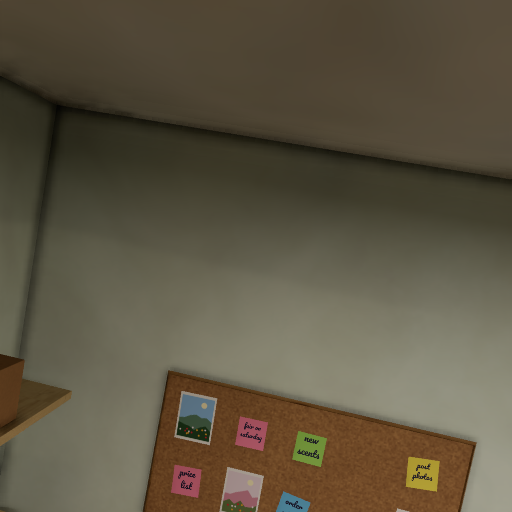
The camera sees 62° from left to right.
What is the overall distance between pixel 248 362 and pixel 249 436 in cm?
19.5

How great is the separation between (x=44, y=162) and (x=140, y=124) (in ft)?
0.945

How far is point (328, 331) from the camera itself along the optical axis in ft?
3.629

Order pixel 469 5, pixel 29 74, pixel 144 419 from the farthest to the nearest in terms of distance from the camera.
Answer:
pixel 144 419, pixel 29 74, pixel 469 5

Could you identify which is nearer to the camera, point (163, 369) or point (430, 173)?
point (430, 173)

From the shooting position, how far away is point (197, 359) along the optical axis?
115.5 cm

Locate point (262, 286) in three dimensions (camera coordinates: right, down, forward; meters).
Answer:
(0.017, 0.081, 1.123)

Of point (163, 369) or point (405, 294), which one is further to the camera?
point (163, 369)

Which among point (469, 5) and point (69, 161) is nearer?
point (469, 5)

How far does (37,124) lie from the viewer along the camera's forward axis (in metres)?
1.111

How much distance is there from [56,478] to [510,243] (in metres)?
1.385

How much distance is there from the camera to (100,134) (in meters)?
1.161

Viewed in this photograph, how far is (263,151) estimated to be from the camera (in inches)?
43.58

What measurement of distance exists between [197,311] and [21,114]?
0.659 m

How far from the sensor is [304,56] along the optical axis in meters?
0.550

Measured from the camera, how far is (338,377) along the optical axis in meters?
1.108

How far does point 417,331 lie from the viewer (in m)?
1.078

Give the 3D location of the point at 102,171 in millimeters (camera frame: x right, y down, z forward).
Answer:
(-421, -232, 1165)

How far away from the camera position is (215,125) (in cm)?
105.5

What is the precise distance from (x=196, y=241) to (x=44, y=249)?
0.440 metres

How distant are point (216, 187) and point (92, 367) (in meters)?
0.613

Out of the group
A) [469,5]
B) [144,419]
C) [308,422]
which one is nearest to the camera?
[469,5]

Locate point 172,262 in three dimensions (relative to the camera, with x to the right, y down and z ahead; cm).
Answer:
(-22.6, 1.8, 115.1)
